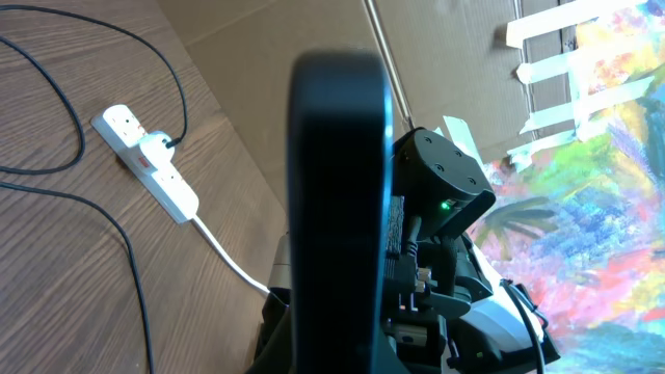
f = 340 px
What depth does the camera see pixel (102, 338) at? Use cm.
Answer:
38.5 cm, roughly.
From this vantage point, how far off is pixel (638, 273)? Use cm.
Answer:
That's 113.9 cm.
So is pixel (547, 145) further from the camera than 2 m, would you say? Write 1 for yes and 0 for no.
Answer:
0
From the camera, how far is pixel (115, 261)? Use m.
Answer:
About 0.435 m.
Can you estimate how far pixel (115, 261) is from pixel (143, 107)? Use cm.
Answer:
I get 28.7 cm.
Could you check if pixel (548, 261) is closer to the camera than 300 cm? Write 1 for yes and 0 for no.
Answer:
1
